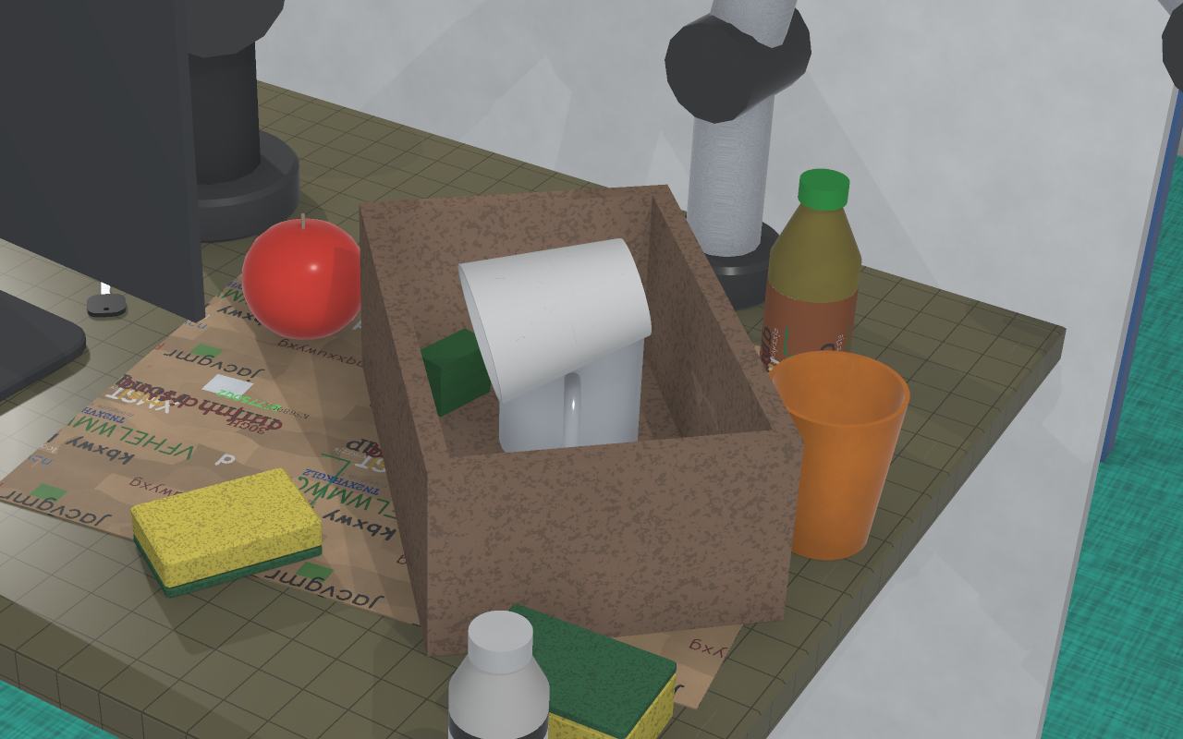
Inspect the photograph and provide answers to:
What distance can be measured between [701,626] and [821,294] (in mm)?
228

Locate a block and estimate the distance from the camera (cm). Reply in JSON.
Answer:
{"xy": [456, 371], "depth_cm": 128.5}

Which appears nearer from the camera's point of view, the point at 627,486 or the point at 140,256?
the point at 627,486

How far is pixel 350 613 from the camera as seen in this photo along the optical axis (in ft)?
3.71

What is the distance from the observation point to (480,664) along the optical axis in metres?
0.94

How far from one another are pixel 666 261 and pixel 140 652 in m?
0.41

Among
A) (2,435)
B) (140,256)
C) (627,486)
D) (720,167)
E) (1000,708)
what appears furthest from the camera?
(1000,708)

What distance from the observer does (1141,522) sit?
8.246 ft

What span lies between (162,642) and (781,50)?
563 millimetres

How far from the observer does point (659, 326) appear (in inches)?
51.89

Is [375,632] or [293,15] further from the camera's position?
[293,15]

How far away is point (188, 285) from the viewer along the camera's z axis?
1132 mm

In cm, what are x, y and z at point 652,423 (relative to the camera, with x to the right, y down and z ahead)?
(3.8, 3.4, 129.6)

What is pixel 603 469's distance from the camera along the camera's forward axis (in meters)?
1.06

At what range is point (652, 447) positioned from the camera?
1.06 meters

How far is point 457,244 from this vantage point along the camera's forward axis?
1298 mm

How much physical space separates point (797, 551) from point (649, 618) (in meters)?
0.12

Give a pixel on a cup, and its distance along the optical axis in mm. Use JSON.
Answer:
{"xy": [840, 450], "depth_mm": 1134}

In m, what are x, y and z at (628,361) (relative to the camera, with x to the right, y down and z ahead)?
(0.022, -0.005, 1.217)
